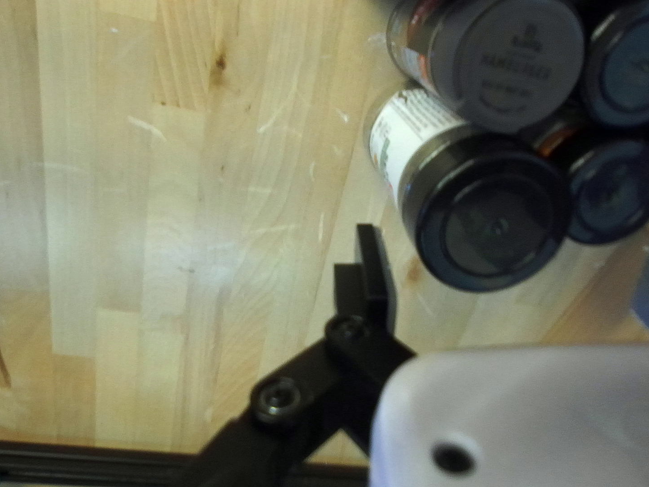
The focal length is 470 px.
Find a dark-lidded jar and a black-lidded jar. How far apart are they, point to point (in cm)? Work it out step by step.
Dark-lidded jar: pixel (611, 163), depth ~ 17.4 cm
Black-lidded jar: pixel (482, 200), depth ~ 15.7 cm
Difference across the image ~ 5.5 cm
Depth difference = 17.4 - 15.7 = 1.7 cm
Total distance = sqrt(difference across the image**2 + depth difference**2) = sqrt(5.5**2 + 1.7**2) = 5.8 cm
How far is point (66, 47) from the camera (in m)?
0.242
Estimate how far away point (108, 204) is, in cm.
28.2
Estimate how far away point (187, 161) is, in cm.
27.4
